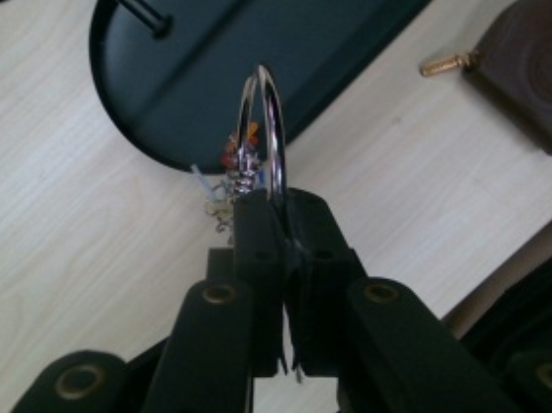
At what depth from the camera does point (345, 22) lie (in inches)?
11.94

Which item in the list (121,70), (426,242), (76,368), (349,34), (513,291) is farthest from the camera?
(513,291)

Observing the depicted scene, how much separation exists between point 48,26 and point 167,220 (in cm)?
15.4

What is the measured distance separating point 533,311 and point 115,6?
17.44 inches

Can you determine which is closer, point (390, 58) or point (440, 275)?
point (390, 58)

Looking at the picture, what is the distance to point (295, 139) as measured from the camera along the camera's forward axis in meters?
0.32

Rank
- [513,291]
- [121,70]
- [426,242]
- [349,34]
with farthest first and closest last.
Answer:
[513,291], [426,242], [349,34], [121,70]

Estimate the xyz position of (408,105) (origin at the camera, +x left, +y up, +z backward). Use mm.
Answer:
(-97, 75, -326)

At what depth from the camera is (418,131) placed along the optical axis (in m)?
0.33

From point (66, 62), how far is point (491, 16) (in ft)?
1.00

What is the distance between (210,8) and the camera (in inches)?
11.20

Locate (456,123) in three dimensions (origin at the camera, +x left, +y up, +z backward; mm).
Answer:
(-134, 63, -335)

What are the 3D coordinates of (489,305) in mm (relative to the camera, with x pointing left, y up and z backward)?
(-197, -92, -419)

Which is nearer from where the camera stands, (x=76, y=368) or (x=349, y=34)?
(x=76, y=368)

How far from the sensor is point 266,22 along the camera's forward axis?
11.56 inches

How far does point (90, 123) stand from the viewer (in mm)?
287

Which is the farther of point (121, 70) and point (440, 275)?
point (440, 275)

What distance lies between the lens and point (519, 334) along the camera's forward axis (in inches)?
16.38

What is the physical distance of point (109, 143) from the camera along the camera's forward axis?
292 millimetres

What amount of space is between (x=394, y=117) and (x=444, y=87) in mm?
43

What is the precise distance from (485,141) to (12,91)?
346 mm

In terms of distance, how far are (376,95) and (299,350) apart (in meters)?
0.27

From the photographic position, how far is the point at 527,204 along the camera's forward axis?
1.182 ft
